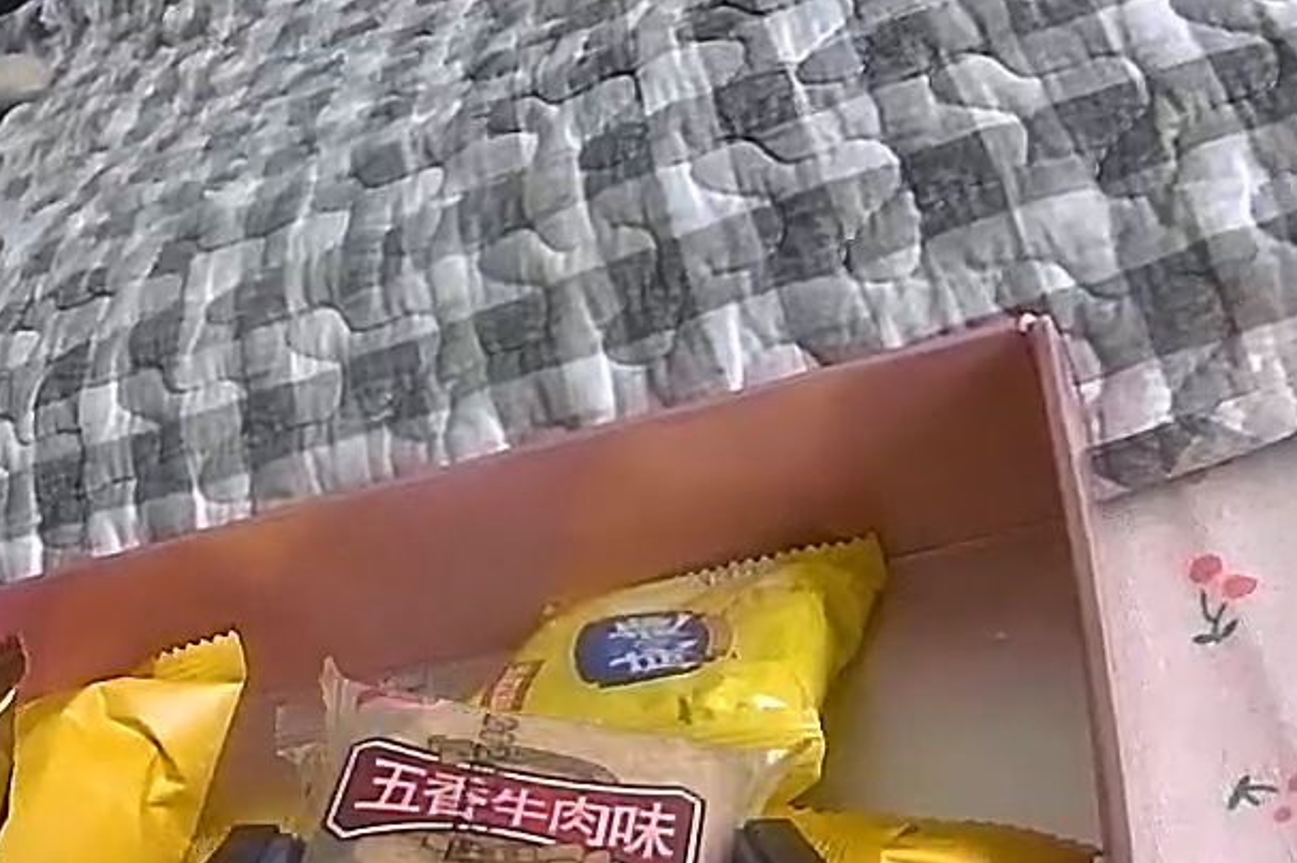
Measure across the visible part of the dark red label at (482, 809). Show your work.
True size: about 3.2 cm
Opposite edges: (338, 785), (698, 845)
Apparent size = sqrt((698 - 338)^2 + (845 - 785)^2) = 365 px
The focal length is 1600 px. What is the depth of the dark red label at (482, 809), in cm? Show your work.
Distance from the camera = focal length * true size / apparent size = 1600 * 3.2 / 365 = 14.0 cm
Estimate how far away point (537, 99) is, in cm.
35.2
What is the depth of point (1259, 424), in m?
0.251
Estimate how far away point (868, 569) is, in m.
0.268
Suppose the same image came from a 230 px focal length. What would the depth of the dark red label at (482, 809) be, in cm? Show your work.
Distance from the camera = focal length * true size / apparent size = 230 * 3.2 / 365 = 2.0 cm
